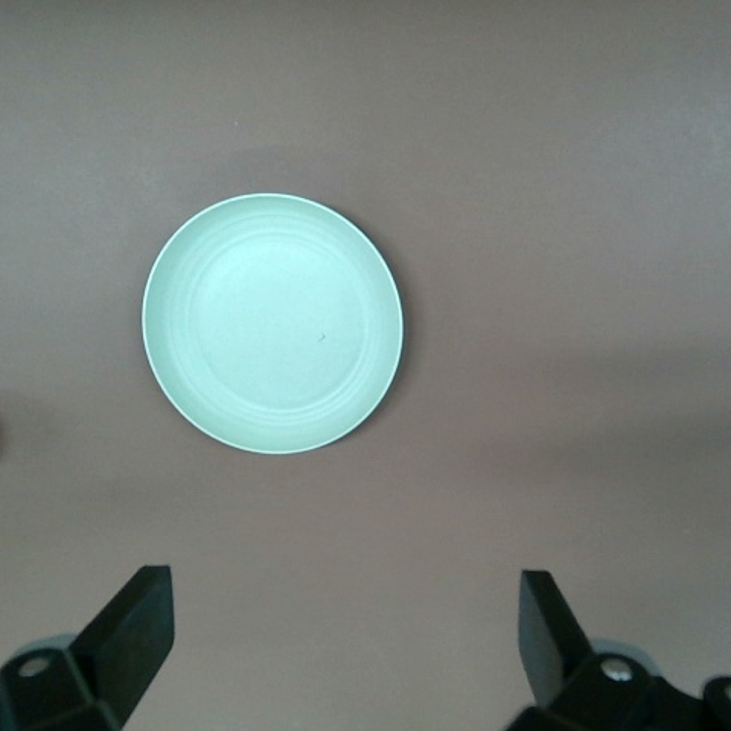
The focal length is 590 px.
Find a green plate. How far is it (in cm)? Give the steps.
Pixel: (273, 320)
Opposite edges: (272, 194), (272, 453)
Apparent span = 453 − 194 = 259 px
Actual span ≈ 22.8 cm
Distance from the camera = focal length × actual span / apparent span = 590 × 22.8 / 259 = 51.9 cm
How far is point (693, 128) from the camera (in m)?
0.49
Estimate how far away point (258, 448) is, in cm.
53.6
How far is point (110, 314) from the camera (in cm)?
53.8
